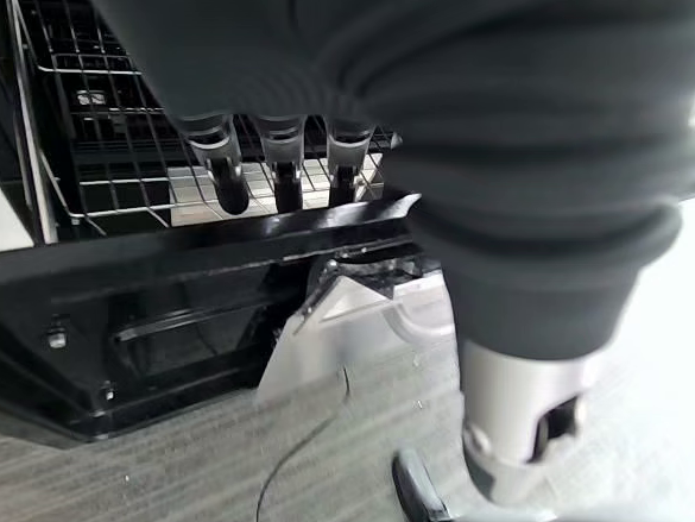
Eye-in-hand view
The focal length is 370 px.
Of point [315, 471] and point [200, 31], the shallower in depth is point [200, 31].
Of point [360, 145] and point [67, 466], the shallower in depth is point [360, 145].
Of point [449, 445] and point [229, 409], the shallower in depth is point [229, 409].
The photo places point [358, 480] at a depth of 64 cm.
Straight-line distance, point [229, 409] to point [358, 480]: 26 cm.
The estimated distance from point [449, 445] to point [67, 466] is 66 cm.
